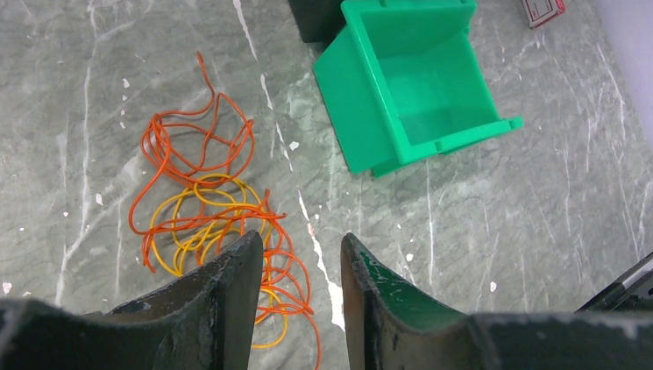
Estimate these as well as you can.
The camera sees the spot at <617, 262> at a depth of 48.8 centimetres.
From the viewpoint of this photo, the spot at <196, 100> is 27.8 centimetres away.
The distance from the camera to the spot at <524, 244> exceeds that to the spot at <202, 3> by 11.6 centimetres.
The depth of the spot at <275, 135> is 30.2 centimetres.
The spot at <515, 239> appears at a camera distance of 40.7 centimetres.
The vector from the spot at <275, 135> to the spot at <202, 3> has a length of 11.9 centimetres.
